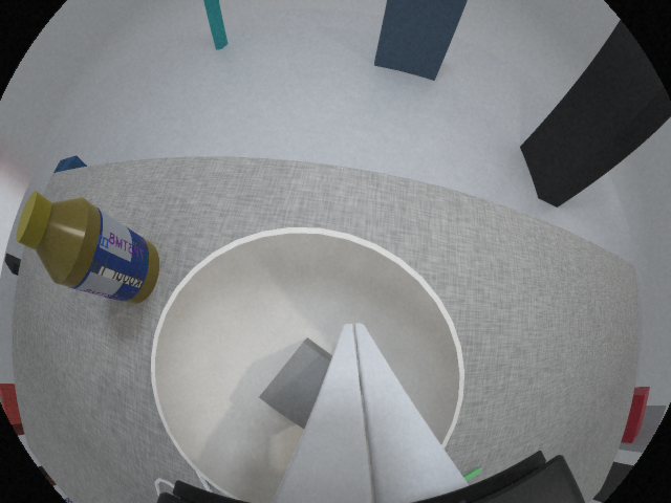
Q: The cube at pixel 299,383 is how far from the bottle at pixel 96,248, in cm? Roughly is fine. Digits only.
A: 14
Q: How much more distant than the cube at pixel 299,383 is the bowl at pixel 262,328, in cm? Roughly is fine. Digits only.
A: 4
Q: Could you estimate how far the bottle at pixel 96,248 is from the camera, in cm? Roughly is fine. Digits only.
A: 8
